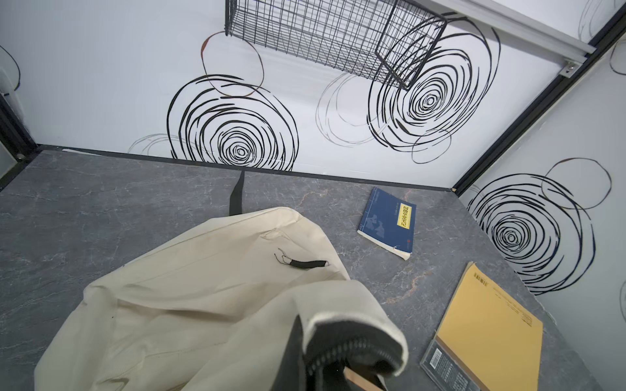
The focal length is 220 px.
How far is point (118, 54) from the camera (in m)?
0.409
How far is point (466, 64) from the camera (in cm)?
51.4
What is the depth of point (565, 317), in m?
0.535
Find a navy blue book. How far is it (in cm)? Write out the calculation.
Position in the image: (388, 222)
Opposite edges: (364, 211), (413, 233)
Span in pixels = √((413 − 364)² + (233 − 211)²) = 54 px
True span ≈ 13.2 cm
Depth = focal length × true span ÷ span in pixels = 220 × 13.2 ÷ 54 = 53.8 cm
